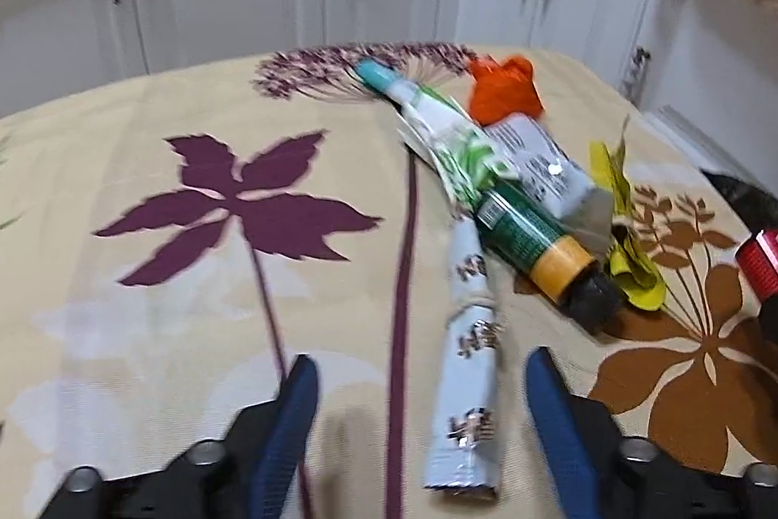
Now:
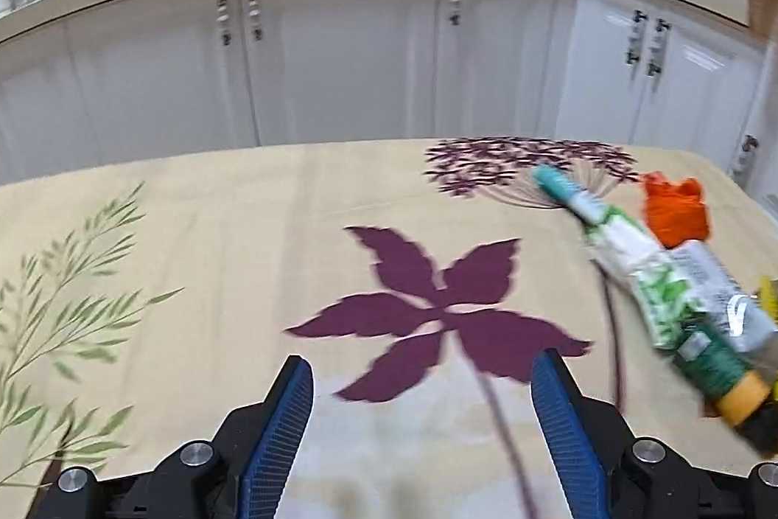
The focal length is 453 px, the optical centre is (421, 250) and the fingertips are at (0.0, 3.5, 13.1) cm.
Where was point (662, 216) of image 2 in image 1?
[484, 93]
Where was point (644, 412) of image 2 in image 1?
[436, 285]
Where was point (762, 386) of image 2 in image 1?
[582, 254]
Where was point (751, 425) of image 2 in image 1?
[572, 300]
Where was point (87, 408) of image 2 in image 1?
out of view
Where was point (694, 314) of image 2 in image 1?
[499, 180]
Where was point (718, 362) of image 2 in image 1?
[522, 226]
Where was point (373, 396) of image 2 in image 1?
[149, 280]
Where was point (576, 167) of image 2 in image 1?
[410, 64]
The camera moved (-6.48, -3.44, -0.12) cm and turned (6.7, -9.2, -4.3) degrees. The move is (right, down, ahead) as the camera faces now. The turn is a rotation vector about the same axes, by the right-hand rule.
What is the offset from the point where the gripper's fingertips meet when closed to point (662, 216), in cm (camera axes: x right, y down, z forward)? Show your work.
Same point in image 1: (484, 93)
Lens distortion: too large to triangulate
Estimated depth: about 24.0 cm
Right of the camera: about 14.3 cm
Down from the camera: about -2.0 cm
Offset = (right, down, depth) - fingertips = (14.3, -2.0, 24.0) - (0.0, 3.5, 13.1) = (14.3, -5.5, 10.9) cm
Would the fingertips close on that exact spot? no
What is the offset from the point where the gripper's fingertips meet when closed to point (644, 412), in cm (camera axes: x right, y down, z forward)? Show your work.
Same point in image 1: (436, 285)
Lens distortion: too large to triangulate
Estimated depth: about 16.9 cm
Right of the camera: about 9.6 cm
Down from the camera: about 7.0 cm
Offset = (right, down, depth) - fingertips = (9.6, 7.0, 16.9) - (0.0, 3.5, 13.1) = (9.6, 3.5, 3.8) cm
Would the fingertips close on that exact spot? no
